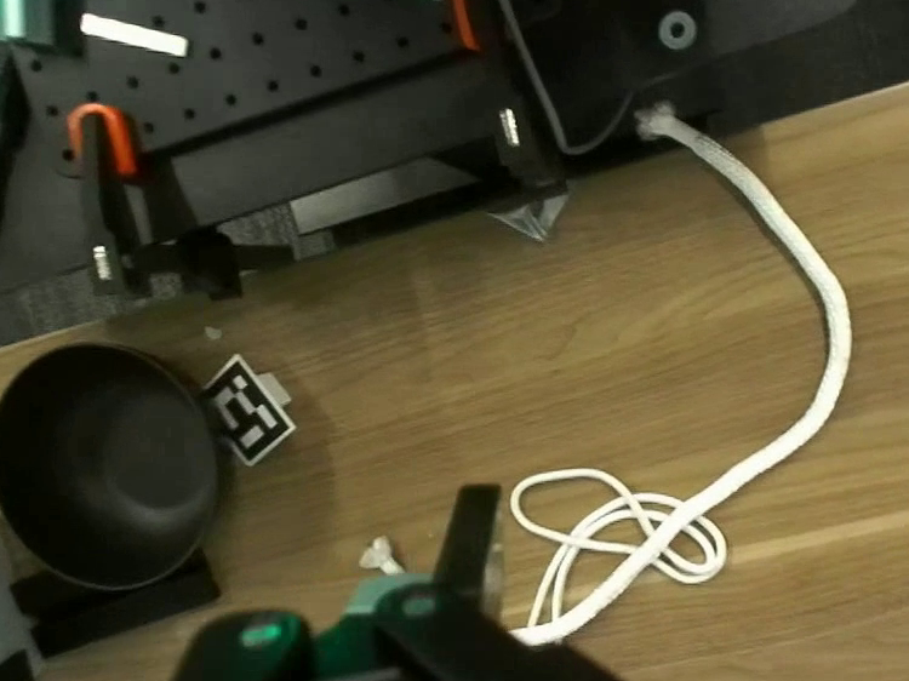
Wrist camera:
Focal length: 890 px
the black pan at column 104, row 469 real width (millimeters): 170
the black pan at column 104, row 469 distance from viewpoint (millimeters): 666
